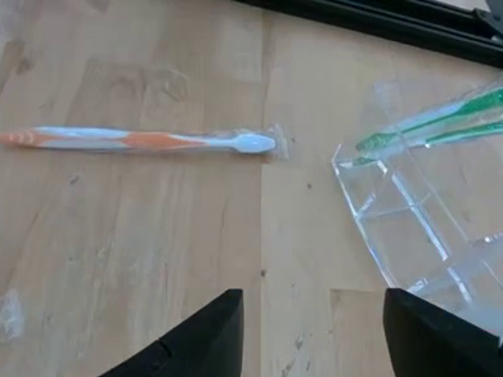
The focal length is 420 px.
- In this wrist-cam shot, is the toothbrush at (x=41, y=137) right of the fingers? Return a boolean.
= false
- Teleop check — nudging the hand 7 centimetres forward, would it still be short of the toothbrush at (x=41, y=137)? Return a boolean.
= true
